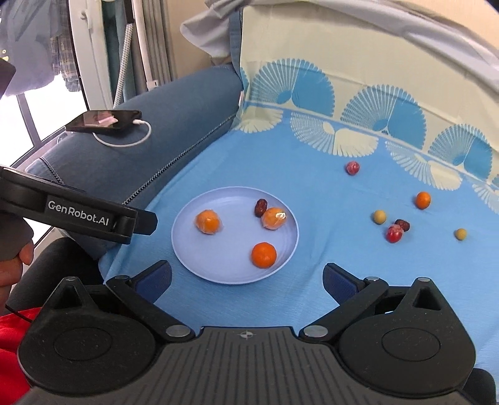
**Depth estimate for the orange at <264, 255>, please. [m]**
0.316

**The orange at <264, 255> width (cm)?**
3.6

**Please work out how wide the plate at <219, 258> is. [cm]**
19.4

